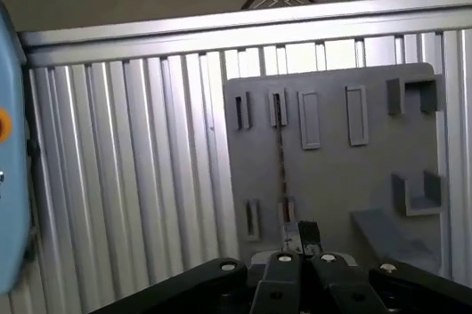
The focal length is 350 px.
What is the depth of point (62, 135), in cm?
36.6
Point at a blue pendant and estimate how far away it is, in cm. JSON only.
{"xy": [4, 214], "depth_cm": 33.3}
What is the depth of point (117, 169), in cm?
36.9
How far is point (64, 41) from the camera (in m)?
0.356
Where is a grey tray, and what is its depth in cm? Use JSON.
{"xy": [340, 178], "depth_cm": 35.4}
